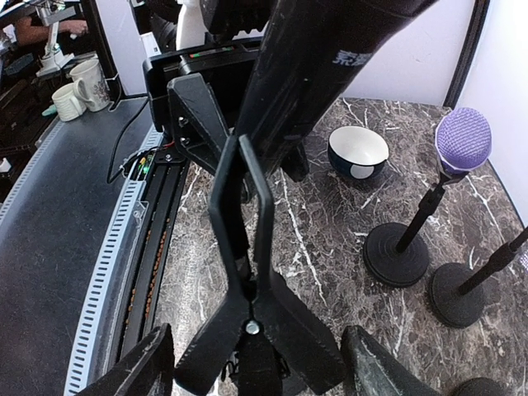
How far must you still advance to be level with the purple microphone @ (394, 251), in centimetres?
Approximately 26 centimetres
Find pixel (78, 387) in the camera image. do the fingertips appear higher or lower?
Higher
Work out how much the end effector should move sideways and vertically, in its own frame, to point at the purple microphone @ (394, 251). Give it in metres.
0.21 metres right, 0.15 metres down
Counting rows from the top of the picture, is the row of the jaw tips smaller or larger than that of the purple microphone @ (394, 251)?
Larger
